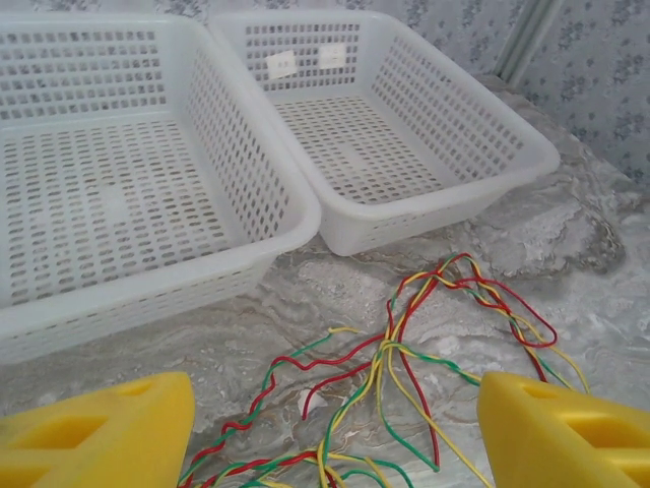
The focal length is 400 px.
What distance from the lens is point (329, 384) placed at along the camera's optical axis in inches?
12.12

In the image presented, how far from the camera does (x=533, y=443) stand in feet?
0.228

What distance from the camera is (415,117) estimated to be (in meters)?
0.526

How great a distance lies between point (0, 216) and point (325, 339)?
0.995 feet

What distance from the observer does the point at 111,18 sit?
41.0cm

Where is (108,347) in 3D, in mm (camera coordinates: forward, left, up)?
(296, 166, -77)

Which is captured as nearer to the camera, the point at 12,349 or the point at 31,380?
the point at 12,349

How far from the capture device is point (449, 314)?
1.217ft

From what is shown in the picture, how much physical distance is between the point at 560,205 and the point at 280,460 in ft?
1.508

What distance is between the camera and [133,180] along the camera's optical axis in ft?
1.311

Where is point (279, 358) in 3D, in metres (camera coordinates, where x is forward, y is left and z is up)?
(0.296, 0.037, -0.084)

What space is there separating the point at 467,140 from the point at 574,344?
244 mm

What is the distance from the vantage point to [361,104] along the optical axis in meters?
0.573

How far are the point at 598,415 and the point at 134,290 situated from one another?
21.0 cm

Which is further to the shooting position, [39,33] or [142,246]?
[39,33]

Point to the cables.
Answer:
(406, 356)

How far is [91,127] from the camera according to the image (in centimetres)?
44.2

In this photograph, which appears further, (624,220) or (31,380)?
(624,220)
